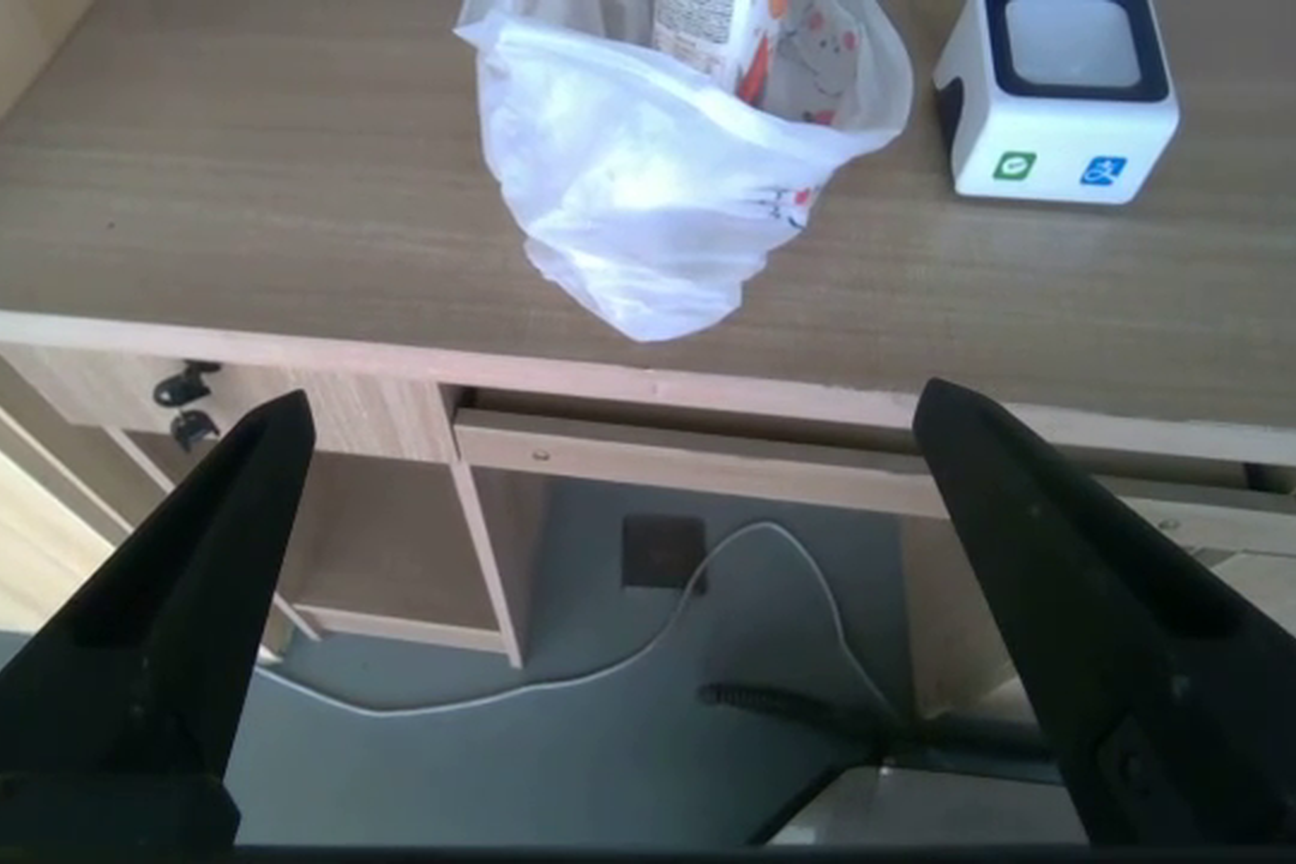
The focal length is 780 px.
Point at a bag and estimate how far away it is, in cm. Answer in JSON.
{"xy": [663, 181], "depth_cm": 35.3}
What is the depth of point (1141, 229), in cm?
44.4
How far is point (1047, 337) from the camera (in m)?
0.405
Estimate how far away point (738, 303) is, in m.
0.385
